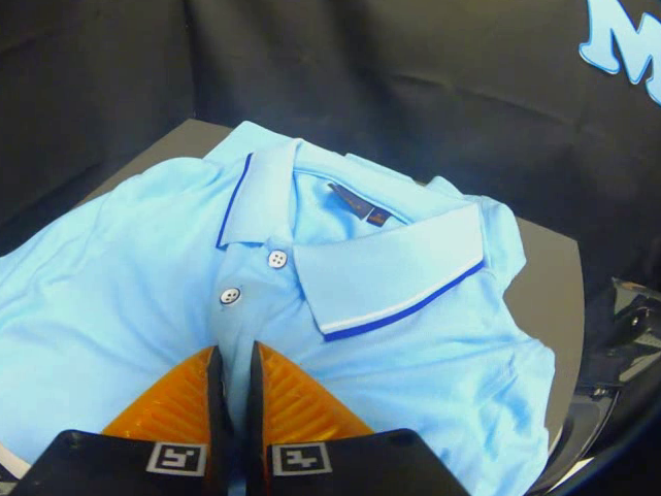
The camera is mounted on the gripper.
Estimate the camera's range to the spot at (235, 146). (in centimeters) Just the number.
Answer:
27.4
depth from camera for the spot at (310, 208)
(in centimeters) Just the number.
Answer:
21.8
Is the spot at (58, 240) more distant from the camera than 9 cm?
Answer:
yes
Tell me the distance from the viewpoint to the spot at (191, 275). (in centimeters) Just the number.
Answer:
18.1
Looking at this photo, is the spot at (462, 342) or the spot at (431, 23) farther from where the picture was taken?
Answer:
spot at (431, 23)
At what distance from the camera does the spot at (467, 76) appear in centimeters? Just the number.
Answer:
62.8
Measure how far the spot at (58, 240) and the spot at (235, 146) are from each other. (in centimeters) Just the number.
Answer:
17.4
